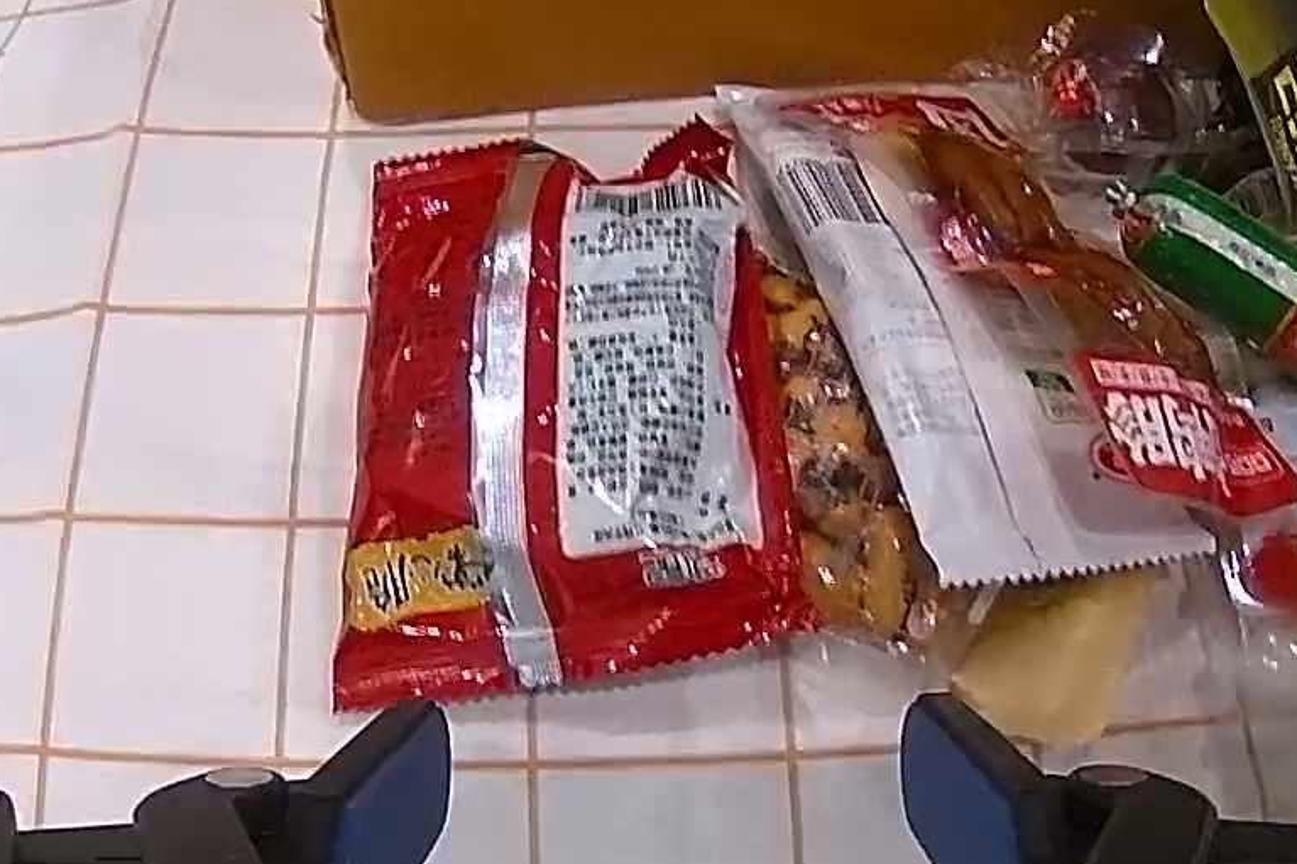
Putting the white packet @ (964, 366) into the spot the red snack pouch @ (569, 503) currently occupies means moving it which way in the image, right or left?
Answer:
left
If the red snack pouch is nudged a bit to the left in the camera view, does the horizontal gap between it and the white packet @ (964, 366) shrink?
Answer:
no
